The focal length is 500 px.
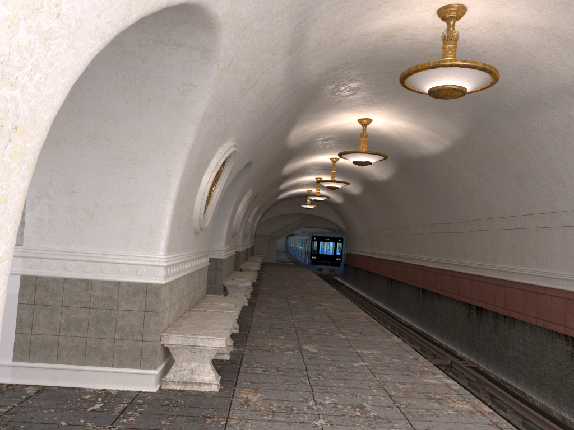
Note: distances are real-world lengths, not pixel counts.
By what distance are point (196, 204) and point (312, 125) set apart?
469 cm

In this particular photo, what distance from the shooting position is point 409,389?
5110mm

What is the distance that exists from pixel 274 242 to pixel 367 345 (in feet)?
80.2

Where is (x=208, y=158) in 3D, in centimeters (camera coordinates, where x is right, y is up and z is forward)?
(-87, 62, 546)

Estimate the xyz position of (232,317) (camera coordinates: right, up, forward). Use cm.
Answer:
(-64, -120, 584)

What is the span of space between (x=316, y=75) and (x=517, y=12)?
2477mm

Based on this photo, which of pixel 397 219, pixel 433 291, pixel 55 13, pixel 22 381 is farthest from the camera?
pixel 397 219

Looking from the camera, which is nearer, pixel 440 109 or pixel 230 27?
pixel 230 27

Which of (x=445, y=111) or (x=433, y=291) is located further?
(x=433, y=291)

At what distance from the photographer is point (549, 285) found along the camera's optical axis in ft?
26.7

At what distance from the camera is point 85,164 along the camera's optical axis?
4.49m

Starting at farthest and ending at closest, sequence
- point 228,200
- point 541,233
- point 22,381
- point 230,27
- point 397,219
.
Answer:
point 397,219, point 228,200, point 541,233, point 22,381, point 230,27

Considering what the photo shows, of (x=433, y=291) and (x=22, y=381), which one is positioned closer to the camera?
(x=22, y=381)

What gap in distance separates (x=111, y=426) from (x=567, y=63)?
19.2 ft

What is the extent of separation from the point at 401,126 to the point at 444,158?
124cm

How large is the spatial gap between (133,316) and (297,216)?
25.7 metres

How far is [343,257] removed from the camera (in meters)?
29.5

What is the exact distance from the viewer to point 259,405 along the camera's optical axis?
4.33m

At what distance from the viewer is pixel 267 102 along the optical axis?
20.7 feet

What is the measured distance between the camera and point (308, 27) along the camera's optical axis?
15.6ft

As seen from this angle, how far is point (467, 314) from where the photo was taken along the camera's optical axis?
11.7m

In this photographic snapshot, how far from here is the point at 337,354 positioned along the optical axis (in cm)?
654

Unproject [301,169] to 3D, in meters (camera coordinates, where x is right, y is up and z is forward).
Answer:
(0.48, 1.52, 16.71)
